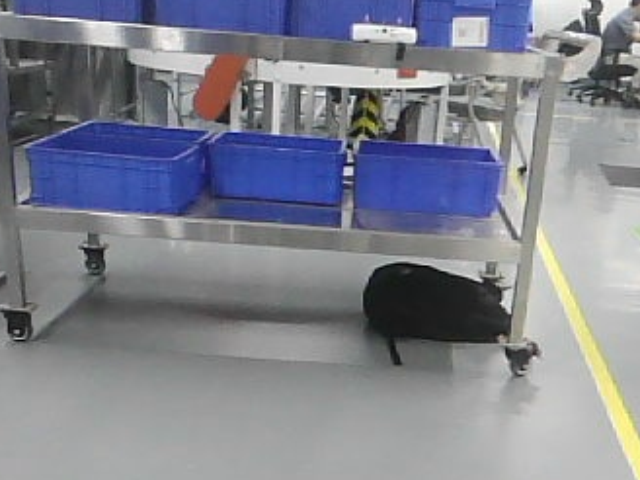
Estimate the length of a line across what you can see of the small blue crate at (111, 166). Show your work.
Physical size ≈ 48.0 cm
Edge pixels: (29, 163), (204, 171)
Apparent size = √((204 − 29)² + (171 − 163)²) = 175 px
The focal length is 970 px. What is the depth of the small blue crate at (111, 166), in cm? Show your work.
Distance from the camera = focal length × physical size ÷ apparent size = 970 × 48.0 ÷ 175 = 266.1 cm
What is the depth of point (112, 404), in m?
2.328
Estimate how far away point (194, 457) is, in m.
2.102
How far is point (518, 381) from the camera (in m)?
2.658
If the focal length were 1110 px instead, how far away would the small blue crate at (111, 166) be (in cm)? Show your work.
Distance from the camera = focal length × physical size ÷ apparent size = 1110 × 48.0 ÷ 175 = 304.5 cm
